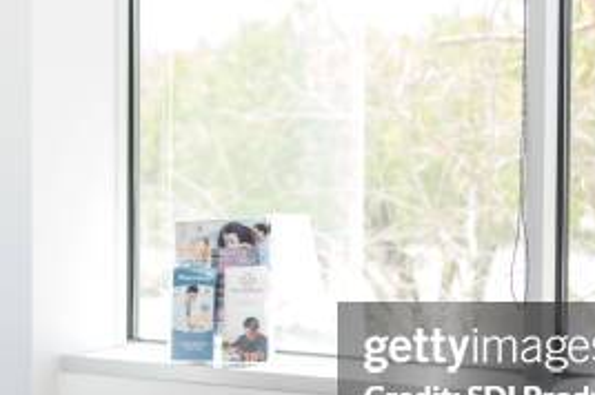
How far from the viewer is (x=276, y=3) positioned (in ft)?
13.8

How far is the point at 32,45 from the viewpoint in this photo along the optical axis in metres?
4.17

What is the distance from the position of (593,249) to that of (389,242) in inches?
19.7

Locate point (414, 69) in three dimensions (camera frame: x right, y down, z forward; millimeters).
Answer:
(248, -272, 4008)

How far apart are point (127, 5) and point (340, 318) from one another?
928 millimetres

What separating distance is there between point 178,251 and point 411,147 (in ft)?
1.89

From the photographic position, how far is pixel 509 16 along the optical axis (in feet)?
12.6

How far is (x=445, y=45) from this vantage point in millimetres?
3955

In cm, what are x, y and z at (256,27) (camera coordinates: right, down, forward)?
(-9, -38, 424)

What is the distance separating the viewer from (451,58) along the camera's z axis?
3.94m

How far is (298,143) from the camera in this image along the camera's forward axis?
4.19 metres

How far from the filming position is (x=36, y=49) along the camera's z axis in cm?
418

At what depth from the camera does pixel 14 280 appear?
4.15 m

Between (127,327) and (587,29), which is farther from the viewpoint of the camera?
(127,327)

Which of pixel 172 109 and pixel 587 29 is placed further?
pixel 172 109

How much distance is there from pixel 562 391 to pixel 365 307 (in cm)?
52

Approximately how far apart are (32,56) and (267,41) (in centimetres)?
53

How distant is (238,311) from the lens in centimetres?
406

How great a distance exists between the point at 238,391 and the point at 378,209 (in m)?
0.50

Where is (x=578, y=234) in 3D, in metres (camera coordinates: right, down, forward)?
(0.56, 0.07, 3.75)
